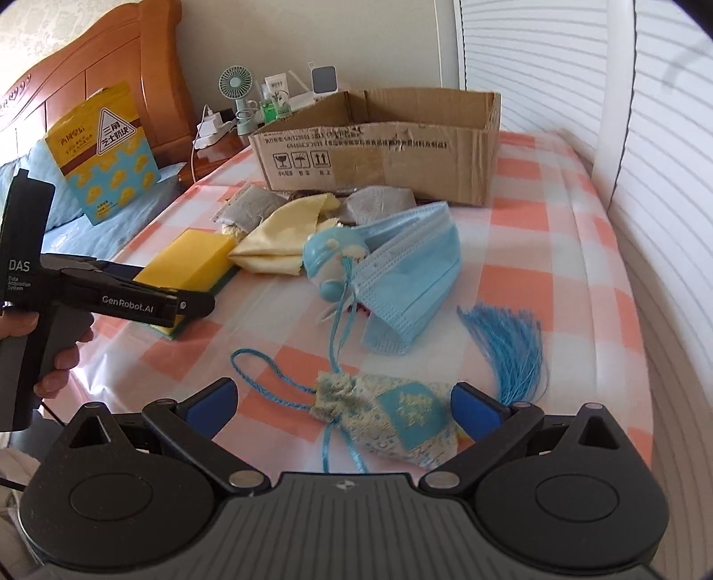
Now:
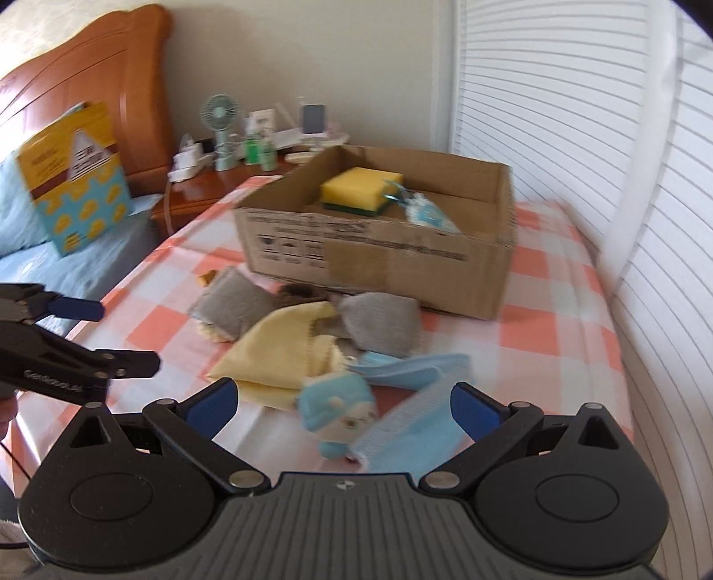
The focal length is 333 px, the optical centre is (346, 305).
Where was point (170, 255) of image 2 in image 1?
[198, 192]
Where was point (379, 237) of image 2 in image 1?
[373, 137]
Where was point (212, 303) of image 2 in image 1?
[234, 209]
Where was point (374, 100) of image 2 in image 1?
[382, 60]
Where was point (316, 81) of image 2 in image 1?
[325, 47]
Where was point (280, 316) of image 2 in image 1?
[290, 205]
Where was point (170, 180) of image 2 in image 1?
[195, 147]
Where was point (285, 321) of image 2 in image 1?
[295, 209]
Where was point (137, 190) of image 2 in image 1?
[163, 160]
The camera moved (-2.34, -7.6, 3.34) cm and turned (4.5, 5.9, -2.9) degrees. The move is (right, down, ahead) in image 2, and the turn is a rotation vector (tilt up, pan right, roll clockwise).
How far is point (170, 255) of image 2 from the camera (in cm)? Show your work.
Match in image 1: (198, 192)
Lens distortion: too large to triangulate
Depth by eye ≈ 37.9 cm
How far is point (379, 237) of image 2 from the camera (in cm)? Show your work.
Match in image 1: (373, 137)
Lens distortion: too large to triangulate
Depth by eye ≈ 25.0 cm
